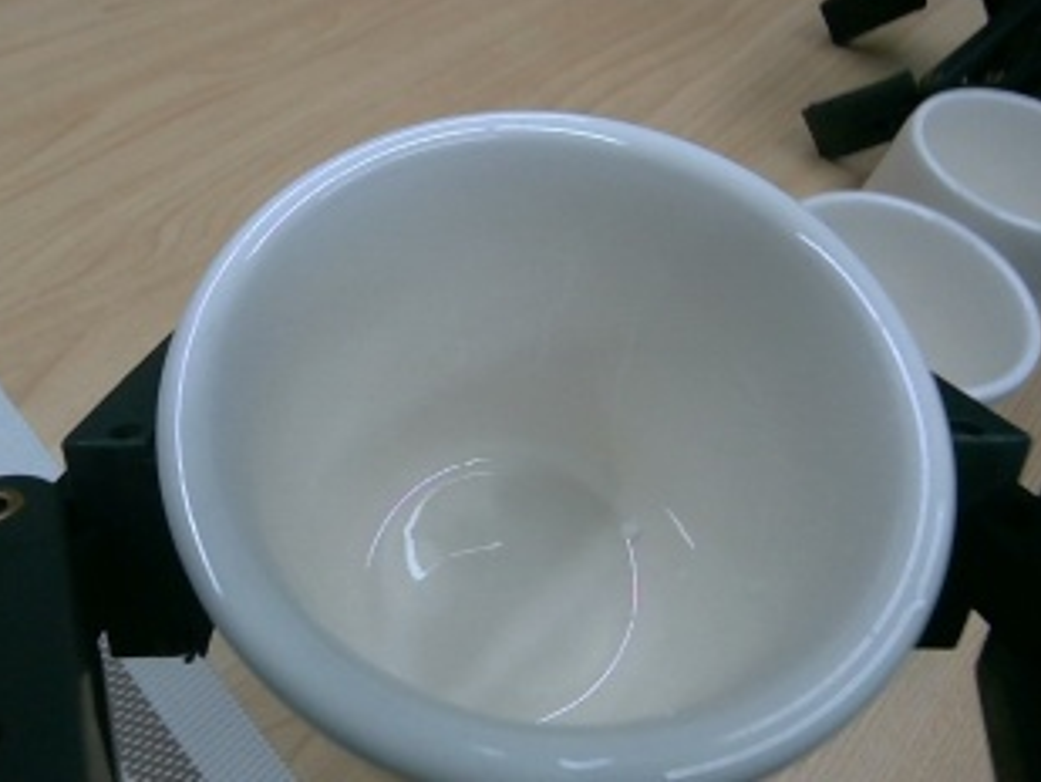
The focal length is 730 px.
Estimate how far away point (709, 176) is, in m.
0.088
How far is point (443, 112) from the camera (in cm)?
30.0
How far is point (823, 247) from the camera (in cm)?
8.3
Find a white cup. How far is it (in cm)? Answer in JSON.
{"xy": [557, 463], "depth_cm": 12.5}
